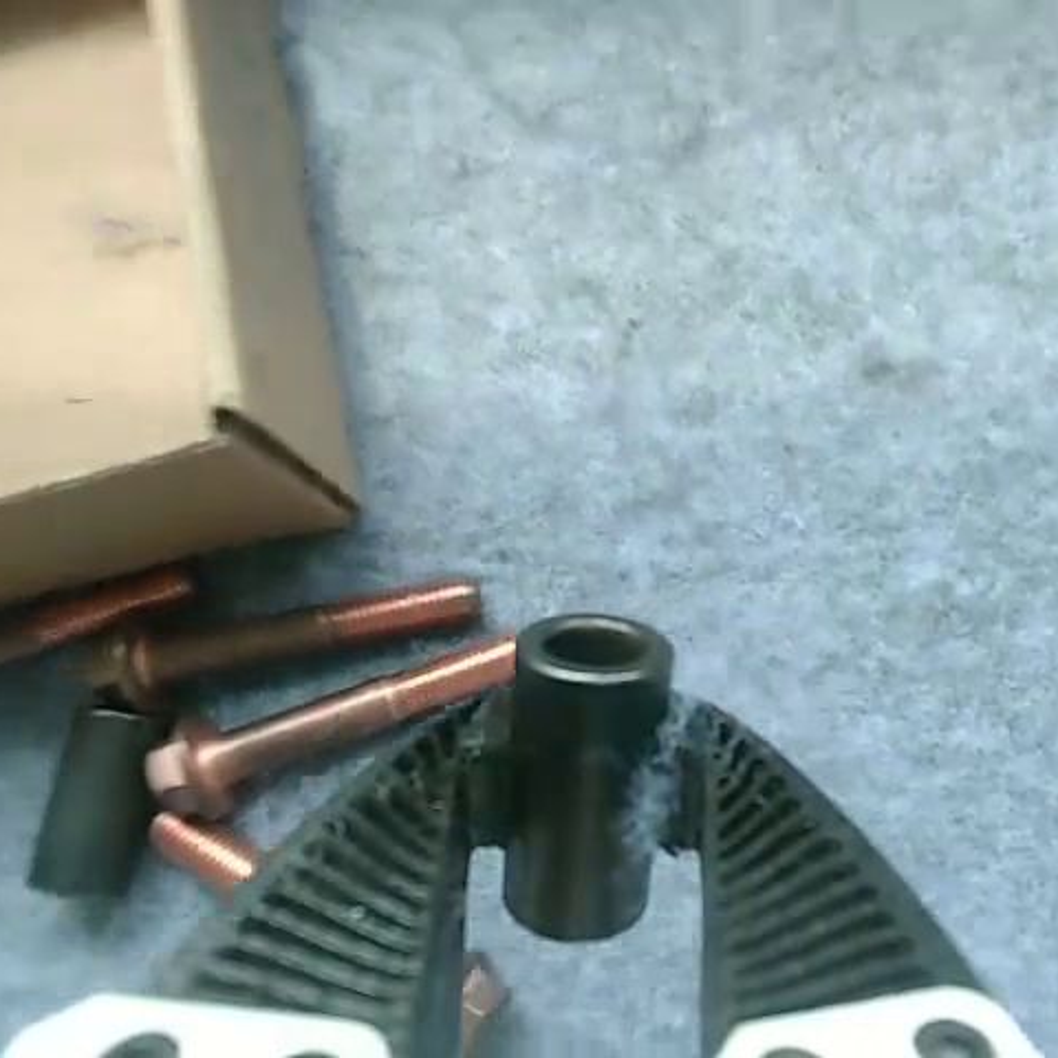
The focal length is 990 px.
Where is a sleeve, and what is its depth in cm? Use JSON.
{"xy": [576, 851], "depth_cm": 11.3}
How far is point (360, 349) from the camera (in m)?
0.214
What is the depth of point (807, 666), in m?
0.189
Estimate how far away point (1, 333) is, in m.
0.220
